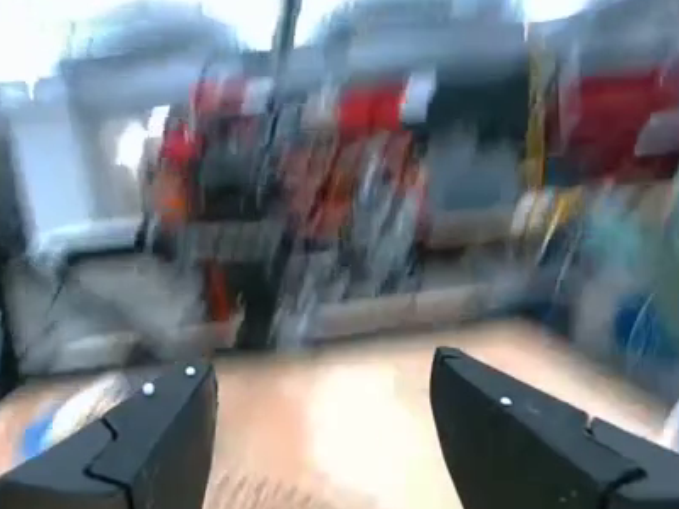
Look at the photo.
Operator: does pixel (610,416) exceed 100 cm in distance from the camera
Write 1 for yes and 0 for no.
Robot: 0
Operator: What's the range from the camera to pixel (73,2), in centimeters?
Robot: Roughly 191.7 cm.
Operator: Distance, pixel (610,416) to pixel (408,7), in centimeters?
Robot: Roughly 195.3 cm.
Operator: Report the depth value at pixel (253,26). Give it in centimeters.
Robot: Roughly 203.8 cm.
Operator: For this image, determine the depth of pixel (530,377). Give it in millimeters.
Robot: Roughly 684 mm.
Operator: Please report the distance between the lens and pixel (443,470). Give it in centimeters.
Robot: Roughly 49.0 cm.
